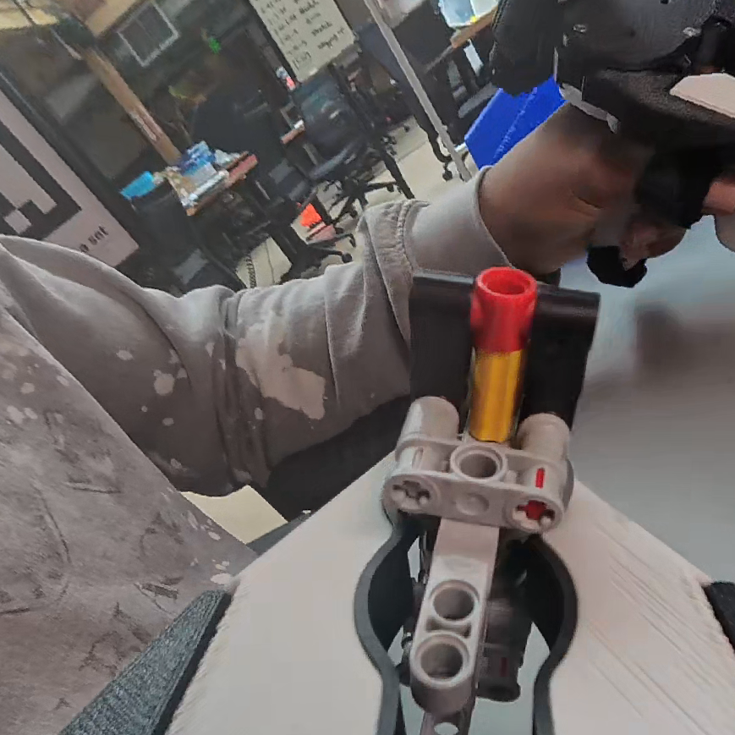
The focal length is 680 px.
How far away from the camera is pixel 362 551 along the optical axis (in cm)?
9.8

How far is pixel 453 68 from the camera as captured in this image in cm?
375.9

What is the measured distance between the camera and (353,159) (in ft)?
18.044

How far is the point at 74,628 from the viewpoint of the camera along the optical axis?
0.904ft

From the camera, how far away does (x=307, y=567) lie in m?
0.096

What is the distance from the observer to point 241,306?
47.6cm

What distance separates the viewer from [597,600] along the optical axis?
0.274 feet

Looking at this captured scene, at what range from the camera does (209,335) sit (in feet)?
1.518

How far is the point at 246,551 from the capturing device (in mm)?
415
